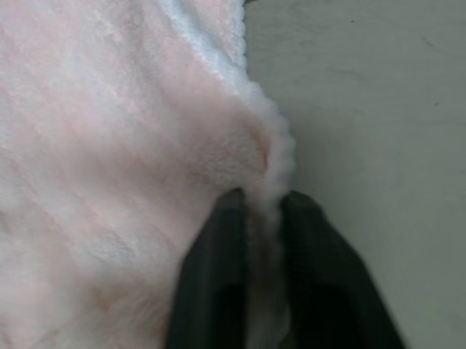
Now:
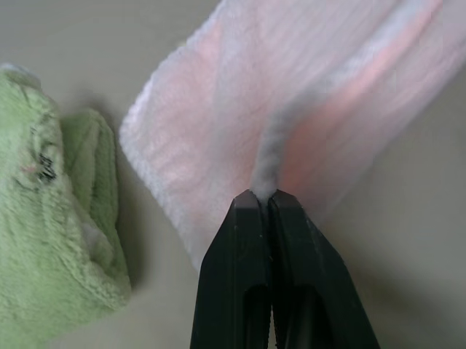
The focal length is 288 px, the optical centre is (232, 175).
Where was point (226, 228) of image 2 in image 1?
on the gripper
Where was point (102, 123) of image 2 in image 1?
out of view
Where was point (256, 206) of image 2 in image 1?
on the gripper
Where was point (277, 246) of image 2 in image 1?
on the gripper
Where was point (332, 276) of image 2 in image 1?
on the gripper
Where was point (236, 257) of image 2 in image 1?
on the gripper
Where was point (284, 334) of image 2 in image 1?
on the gripper
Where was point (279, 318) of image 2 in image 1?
on the gripper
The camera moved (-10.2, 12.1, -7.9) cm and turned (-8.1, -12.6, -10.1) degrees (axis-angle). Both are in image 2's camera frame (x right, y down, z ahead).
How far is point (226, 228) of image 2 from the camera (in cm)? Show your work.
Match in image 1: it moves with the camera, so can't triangulate
Estimated depth ≈ 7.2 cm
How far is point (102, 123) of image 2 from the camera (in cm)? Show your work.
Match in image 1: out of view, so can't triangulate
Estimated depth ≈ 20.7 cm
